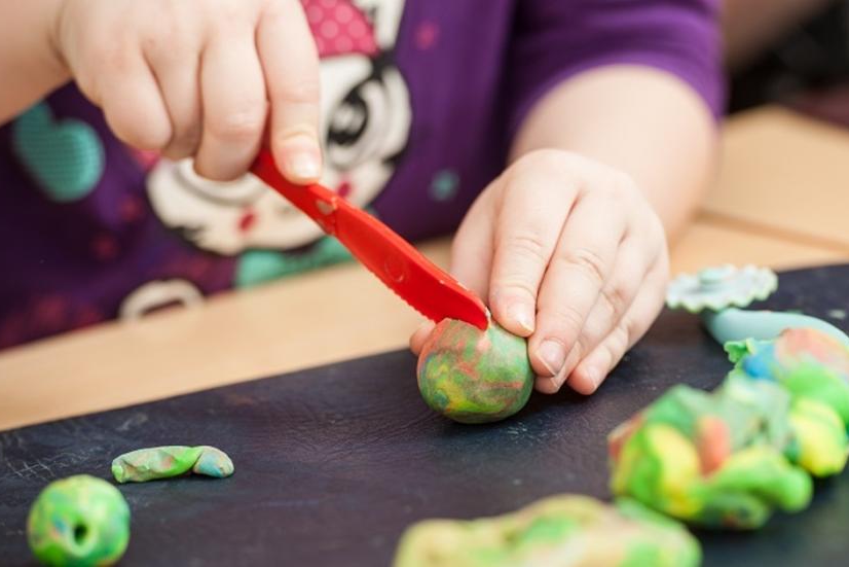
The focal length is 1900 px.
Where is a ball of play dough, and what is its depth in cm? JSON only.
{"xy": [475, 371], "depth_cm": 55.0}
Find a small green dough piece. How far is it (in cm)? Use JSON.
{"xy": [171, 463], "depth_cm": 54.8}
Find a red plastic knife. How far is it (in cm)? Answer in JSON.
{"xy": [378, 248], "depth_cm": 57.1}
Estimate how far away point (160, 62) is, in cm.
59.0
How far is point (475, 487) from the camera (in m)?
0.523
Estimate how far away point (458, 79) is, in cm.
81.2
